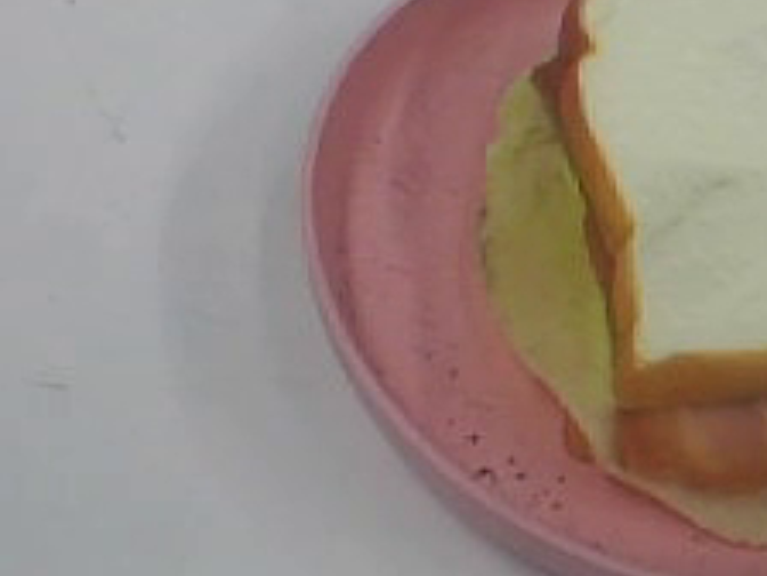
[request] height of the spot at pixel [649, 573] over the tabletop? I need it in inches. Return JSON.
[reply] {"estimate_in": 0.9}
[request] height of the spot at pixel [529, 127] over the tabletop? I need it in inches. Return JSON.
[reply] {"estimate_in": 1.0}
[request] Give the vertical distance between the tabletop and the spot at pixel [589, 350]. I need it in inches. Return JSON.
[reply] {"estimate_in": 1.1}
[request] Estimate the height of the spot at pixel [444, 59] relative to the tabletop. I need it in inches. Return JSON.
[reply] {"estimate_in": 0.7}
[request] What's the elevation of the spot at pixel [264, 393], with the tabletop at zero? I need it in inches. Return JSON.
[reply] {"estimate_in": 0.0}
